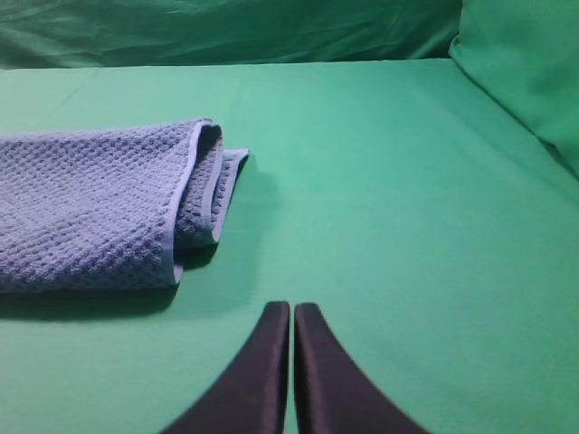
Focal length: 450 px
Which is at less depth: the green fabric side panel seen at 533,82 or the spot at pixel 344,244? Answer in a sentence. The green fabric side panel seen at 533,82 and the spot at pixel 344,244 differ in depth, and the closer of them is the spot at pixel 344,244.
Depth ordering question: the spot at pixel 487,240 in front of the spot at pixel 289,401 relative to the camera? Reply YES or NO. NO.
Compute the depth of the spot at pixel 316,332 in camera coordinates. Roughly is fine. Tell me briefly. The depth of the spot at pixel 316,332 is 10 centimeters.
